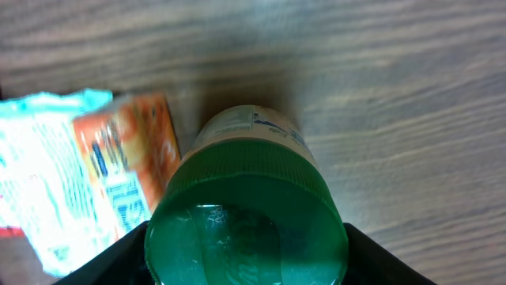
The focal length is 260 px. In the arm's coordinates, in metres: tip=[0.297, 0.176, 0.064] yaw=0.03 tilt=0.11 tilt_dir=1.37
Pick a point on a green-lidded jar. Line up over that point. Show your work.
Green-lidded jar: at (247, 229)
Where the gripper would land: (250, 235)
Gap right in the image ≈ -0.001 m
Gap up in the image ≈ 0.018 m
Image right, in the arm's axes = (cos(yaw), sin(yaw)) = (cos(0.03), sin(0.03)) = (1.000, 0.030)
Image up, in the arm's axes = (-sin(yaw), cos(yaw)) = (-0.030, 1.000)
Move = gap right × image right + gap up × image up = -0.001 × (1.000, 0.030) + 0.018 × (-0.030, 1.000) = (-0.002, 0.018) m
Goal = tip + move = (0.297, 0.176) + (-0.002, 0.018) = (0.295, 0.194) m
Length of the move = √((-0.002)² + 0.018²) = 0.018 m
Lined up before moving (within 0.02 m)? 0.018 < 0.02, so yes
